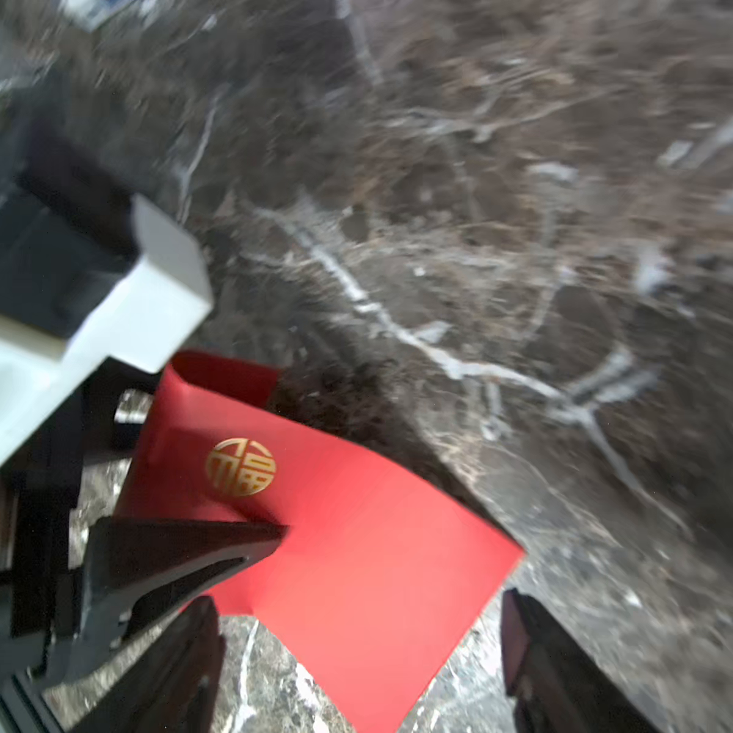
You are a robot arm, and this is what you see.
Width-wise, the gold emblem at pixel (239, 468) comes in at 2.5 cm.
